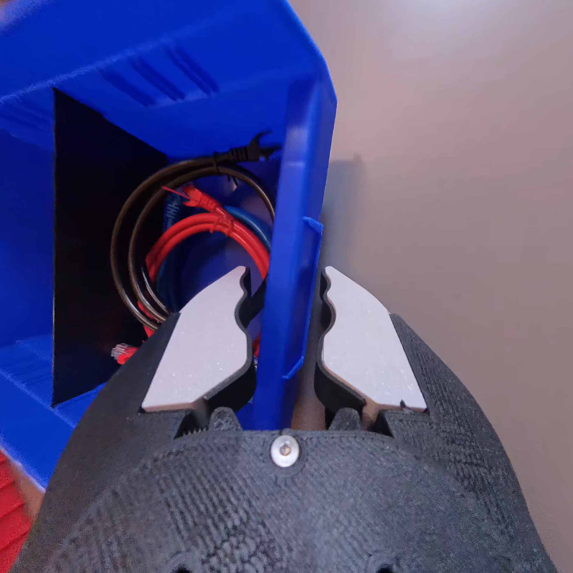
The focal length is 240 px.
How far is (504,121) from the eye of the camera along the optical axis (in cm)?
11.5

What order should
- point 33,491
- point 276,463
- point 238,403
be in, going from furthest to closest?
point 33,491 > point 238,403 > point 276,463

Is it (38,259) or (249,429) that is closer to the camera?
(249,429)

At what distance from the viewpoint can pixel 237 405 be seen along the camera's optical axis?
0.238 ft

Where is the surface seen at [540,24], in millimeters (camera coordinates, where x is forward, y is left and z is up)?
(107, -113, 116)

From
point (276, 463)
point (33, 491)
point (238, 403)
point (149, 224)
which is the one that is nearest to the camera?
point (276, 463)

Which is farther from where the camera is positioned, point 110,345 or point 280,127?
point 110,345

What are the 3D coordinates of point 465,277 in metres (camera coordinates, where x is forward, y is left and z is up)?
(0.126, -0.094, 0.005)

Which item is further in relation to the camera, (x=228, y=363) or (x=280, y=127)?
(x=280, y=127)

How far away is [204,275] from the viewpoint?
0.194 meters

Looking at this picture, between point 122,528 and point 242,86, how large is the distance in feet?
0.501

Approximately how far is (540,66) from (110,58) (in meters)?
0.193

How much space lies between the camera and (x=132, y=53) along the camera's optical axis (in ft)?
0.342

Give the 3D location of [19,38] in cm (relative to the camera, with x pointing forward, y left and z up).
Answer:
(10.5, 11.7, 10.9)

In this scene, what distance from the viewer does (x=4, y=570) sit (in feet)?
0.886

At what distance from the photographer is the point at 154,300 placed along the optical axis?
6.61 inches

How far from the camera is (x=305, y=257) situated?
119 millimetres

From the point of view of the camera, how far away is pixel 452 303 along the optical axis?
0.425ft

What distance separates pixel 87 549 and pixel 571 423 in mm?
183

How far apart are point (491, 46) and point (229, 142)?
0.144 meters

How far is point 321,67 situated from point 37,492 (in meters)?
0.511

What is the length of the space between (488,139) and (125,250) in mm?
225

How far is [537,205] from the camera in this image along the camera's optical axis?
112 mm
